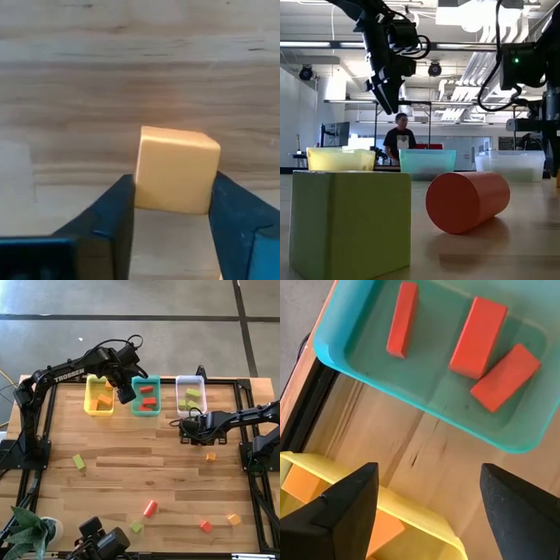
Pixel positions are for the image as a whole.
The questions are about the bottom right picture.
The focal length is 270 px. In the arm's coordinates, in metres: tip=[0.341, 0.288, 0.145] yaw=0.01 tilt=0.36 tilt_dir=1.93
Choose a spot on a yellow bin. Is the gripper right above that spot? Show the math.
Yellow bin: at (416, 518)
Going straight down, the gripper lands at: (441, 448)
Gap right in the image ≈ -0.020 m
Gap up in the image ≈ -0.055 m
Image right, in the arm's axes = (cos(yaw), sin(yaw)) = (cos(0.01), sin(0.01)) = (1.000, 0.010)
Image up, in the arm's axes = (-sin(yaw), cos(yaw)) = (-0.010, 1.000)
Move = gap right * image right + gap up * image up = -0.020 * (1.000, 0.010) + (-0.055) * (-0.010, 1.000) = (-0.019, -0.055) m
Target = tip + move = (0.341, 0.288) + (-0.019, -0.055) = (0.322, 0.233) m
Length of the move = sqrt((-0.019)^2 + (-0.055)^2) = 0.058 m
Lined up (within 0.02 m)? 0.058 >= 0.02, so no
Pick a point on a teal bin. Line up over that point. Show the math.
Teal bin: at (531, 428)
Going straight down, the gripper lands at: (441, 448)
Gap right in the image ≈ 0.071 m
Gap up in the image ≈ 0.020 m
Image right, in the arm's axes = (cos(yaw), sin(yaw)) = (cos(0.01), sin(0.01)) = (1.000, 0.010)
Image up, in the arm's axes = (-sin(yaw), cos(yaw)) = (-0.010, 1.000)
Move = gap right * image right + gap up * image up = 0.071 * (1.000, 0.010) + 0.020 * (-0.010, 1.000) = (0.071, 0.021) m
Target = tip + move = (0.341, 0.288) + (0.071, 0.021) = (0.412, 0.309) m
Length of the move = sqrt(0.071^2 + 0.021^2) = 0.074 m
Lined up before the move (within 0.02 m)? 0.074 >= 0.02, so no
